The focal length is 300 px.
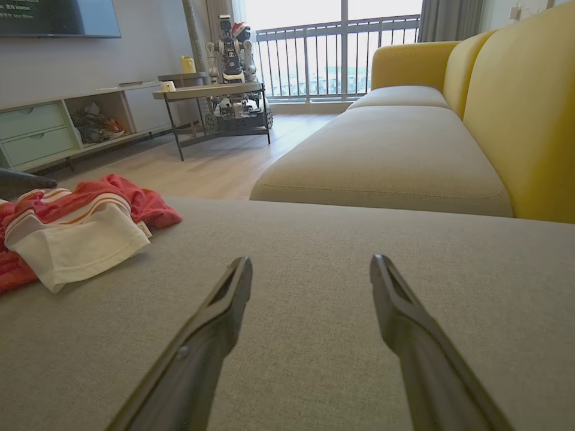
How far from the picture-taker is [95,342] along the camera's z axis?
9.37 inches

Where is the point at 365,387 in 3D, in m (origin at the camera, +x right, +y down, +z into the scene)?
(0.049, 0.109, 0.176)

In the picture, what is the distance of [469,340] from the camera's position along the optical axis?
19.5 cm

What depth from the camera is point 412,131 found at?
915 mm

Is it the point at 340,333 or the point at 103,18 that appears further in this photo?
the point at 103,18

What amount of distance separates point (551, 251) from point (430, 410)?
328 mm

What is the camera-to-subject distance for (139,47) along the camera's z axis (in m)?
2.912

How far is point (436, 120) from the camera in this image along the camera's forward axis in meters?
1.077

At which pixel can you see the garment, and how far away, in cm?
[60,233], 32.1 cm

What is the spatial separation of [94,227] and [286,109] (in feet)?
12.723

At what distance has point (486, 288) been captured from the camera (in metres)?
0.239

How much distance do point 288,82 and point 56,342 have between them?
13.841 feet

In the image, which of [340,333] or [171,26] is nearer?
[340,333]

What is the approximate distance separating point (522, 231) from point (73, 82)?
118.41 inches

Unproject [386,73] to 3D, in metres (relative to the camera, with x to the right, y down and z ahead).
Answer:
(0.851, -1.223, 2.589)

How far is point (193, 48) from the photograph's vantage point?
3.313 metres

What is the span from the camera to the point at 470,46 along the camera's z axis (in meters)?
1.477

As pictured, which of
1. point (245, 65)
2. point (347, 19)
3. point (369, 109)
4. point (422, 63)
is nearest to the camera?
point (369, 109)

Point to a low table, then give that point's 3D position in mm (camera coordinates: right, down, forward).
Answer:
(209, 92), at (-520, -827, 2097)

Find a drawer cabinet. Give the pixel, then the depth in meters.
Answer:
[30,129], 1.849 meters
